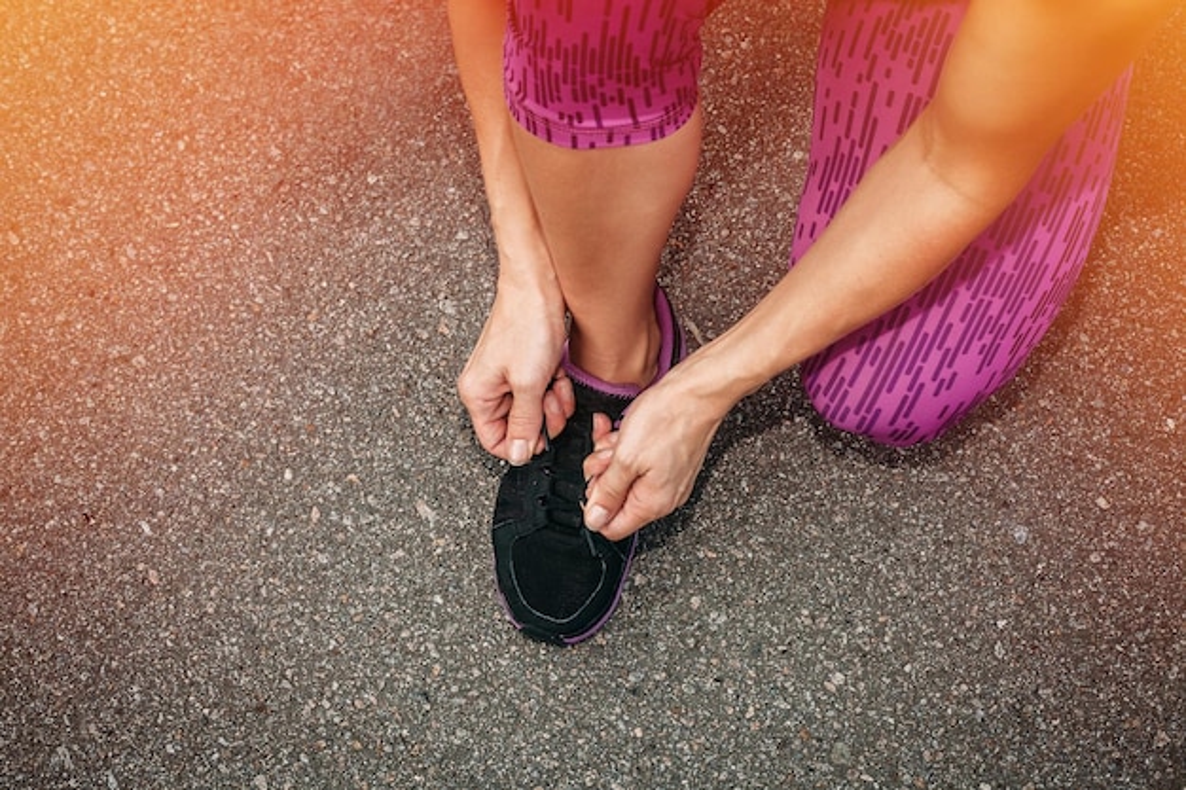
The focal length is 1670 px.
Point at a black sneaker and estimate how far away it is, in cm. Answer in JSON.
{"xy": [554, 527], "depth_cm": 113.6}
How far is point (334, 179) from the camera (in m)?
1.258
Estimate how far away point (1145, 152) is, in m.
1.229
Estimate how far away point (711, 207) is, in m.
1.238
